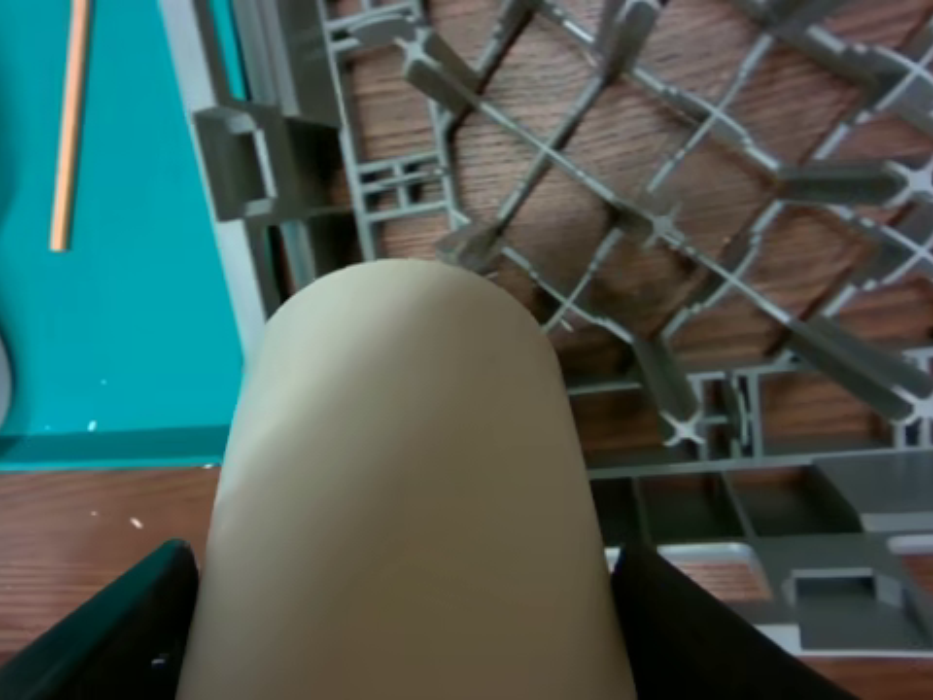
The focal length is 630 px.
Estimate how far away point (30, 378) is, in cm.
32.6
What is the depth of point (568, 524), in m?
0.084
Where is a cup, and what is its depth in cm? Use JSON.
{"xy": [409, 420], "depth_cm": 8.5}
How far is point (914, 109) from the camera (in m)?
0.196
